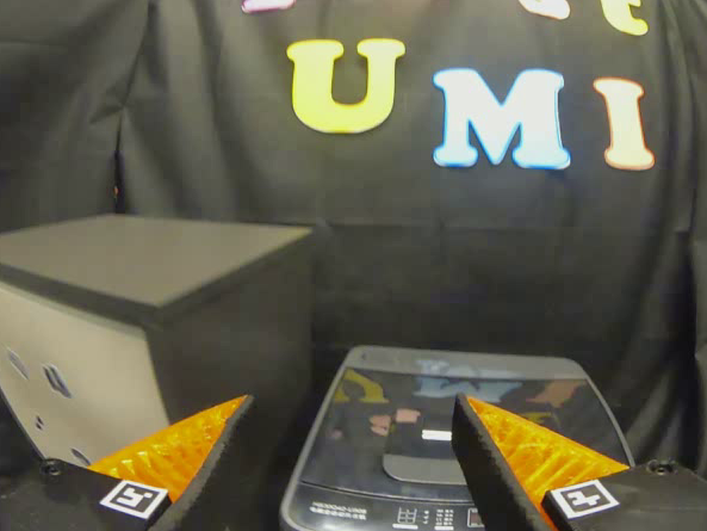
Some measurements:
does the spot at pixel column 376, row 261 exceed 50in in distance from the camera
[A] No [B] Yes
[A] No
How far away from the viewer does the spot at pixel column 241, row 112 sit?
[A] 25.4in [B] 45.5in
[A] 25.4in
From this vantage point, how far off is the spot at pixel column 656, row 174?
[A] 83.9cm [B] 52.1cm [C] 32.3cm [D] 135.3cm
[B] 52.1cm
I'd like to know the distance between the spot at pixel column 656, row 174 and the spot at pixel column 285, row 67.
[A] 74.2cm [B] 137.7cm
[A] 74.2cm
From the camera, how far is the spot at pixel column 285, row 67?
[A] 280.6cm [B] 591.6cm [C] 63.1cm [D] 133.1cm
[C] 63.1cm
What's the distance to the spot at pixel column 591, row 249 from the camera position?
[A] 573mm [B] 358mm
[A] 573mm
